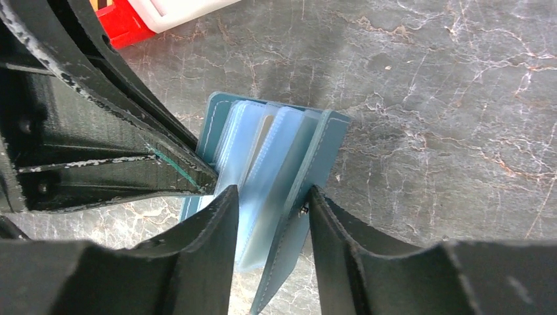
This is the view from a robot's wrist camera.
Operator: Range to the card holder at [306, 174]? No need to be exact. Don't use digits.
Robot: Five inches
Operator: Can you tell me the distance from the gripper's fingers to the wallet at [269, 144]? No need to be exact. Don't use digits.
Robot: One inch
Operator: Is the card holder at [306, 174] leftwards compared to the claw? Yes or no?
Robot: No
